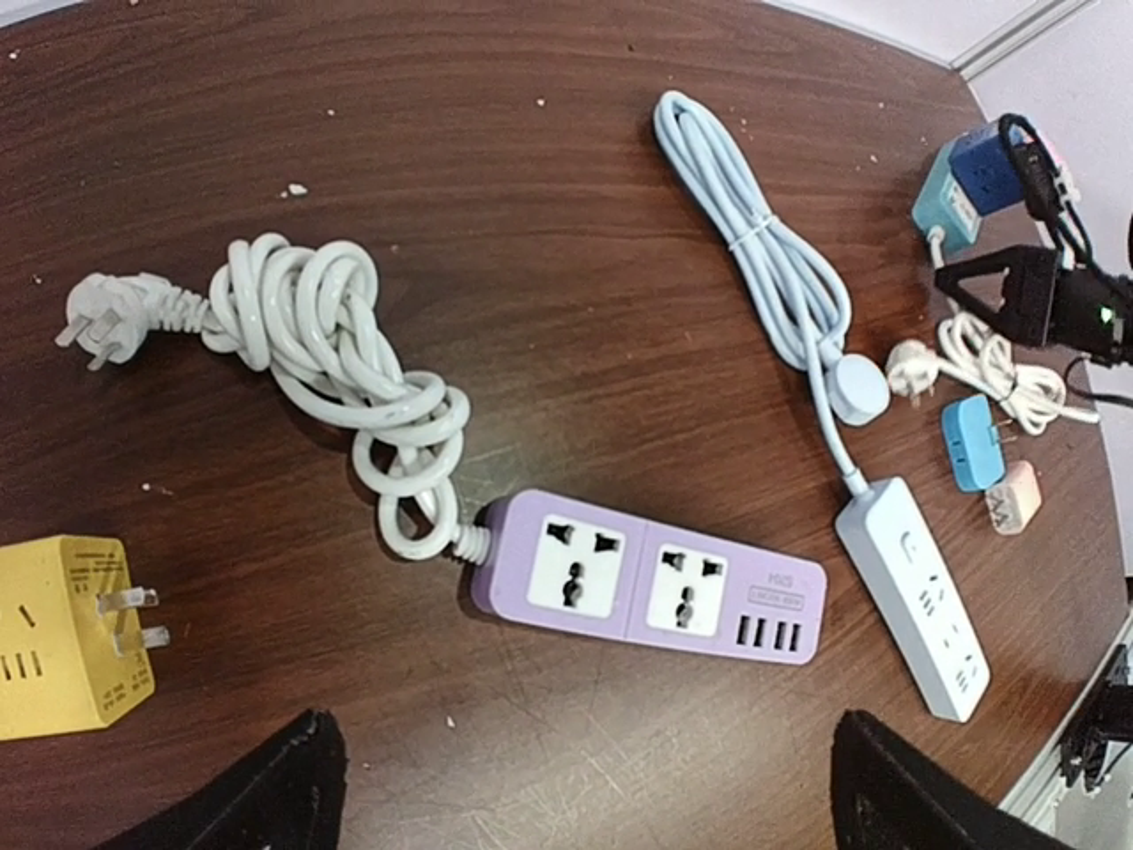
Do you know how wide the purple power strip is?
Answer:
4.7 centimeters
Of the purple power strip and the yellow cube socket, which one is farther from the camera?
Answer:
The purple power strip
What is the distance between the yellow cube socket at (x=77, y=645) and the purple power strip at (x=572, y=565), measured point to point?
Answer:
17.5 centimeters
